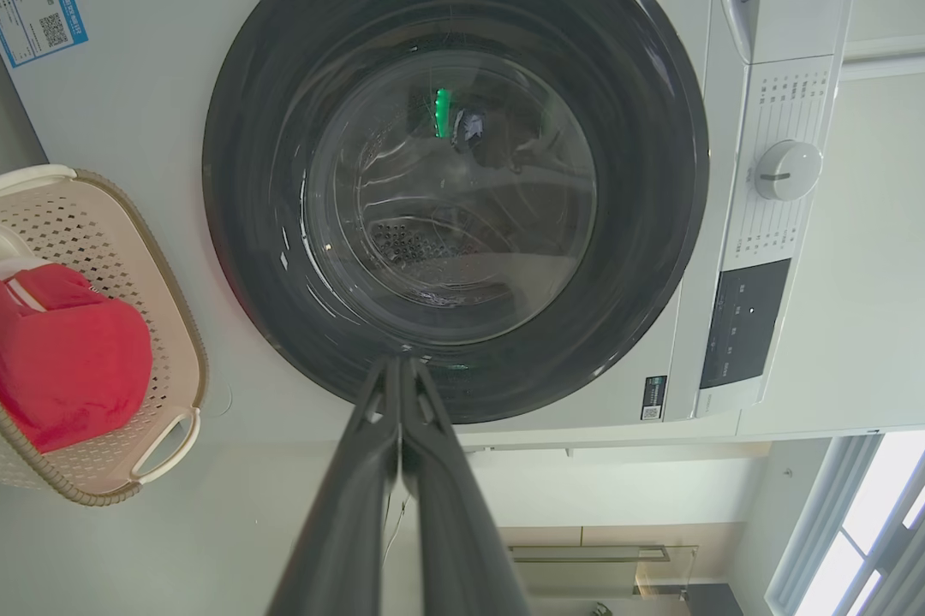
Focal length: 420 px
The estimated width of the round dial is 0.056 metres.
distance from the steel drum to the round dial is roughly 0.384 metres
